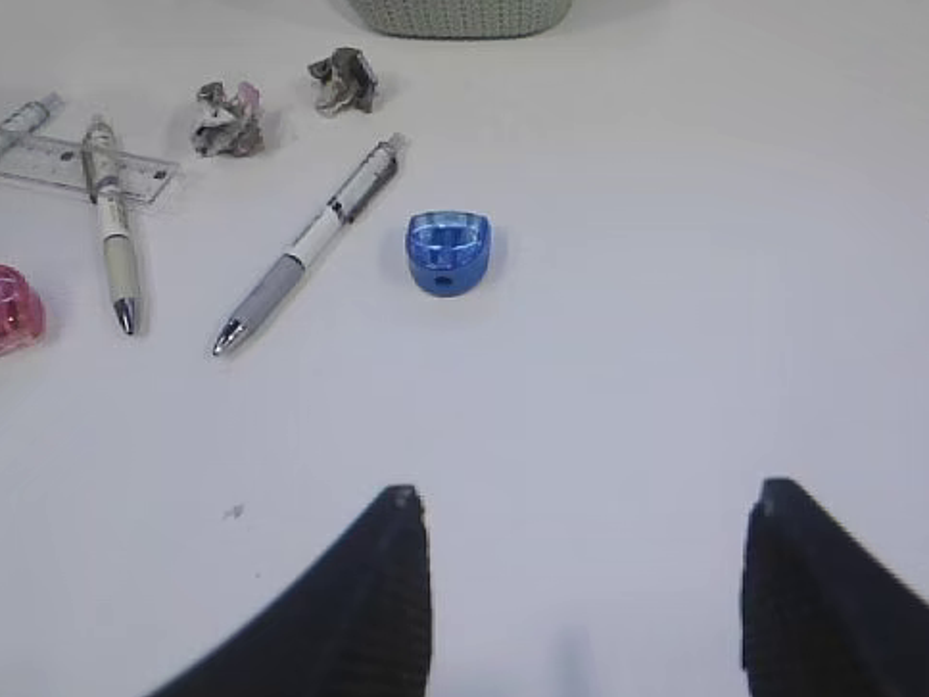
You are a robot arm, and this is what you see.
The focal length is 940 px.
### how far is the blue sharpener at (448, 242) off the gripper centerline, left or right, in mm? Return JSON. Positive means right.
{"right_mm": -55}

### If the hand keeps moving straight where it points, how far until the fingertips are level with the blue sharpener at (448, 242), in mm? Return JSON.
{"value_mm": 302}

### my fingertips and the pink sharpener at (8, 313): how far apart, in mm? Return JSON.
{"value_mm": 369}

